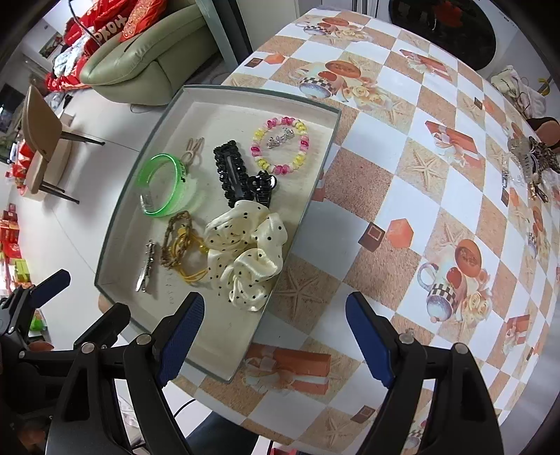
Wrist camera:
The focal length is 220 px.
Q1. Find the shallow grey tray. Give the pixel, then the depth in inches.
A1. (119, 231), 8.8 inches

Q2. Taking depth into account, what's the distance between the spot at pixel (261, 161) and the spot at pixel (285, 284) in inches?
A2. 5.0 inches

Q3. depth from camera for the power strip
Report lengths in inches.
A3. no power strip in this image

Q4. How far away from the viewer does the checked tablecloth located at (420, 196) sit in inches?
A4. 7.6 inches

